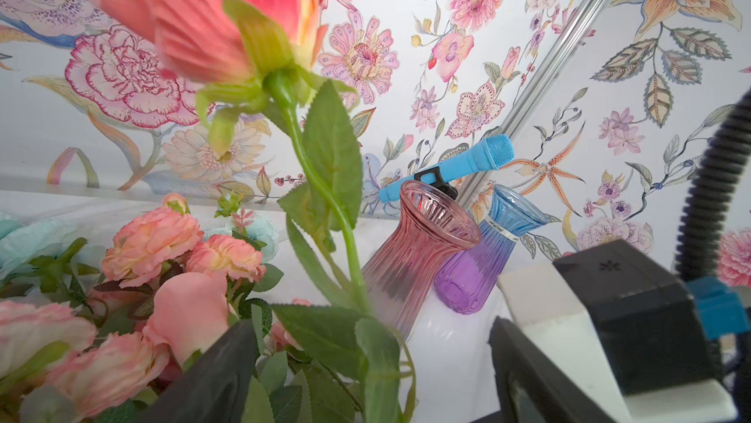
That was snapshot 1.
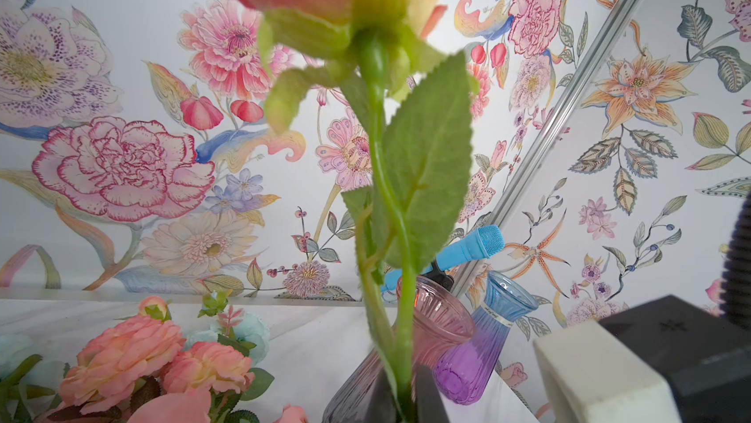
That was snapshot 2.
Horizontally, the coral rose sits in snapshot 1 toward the left.
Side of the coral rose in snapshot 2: left.
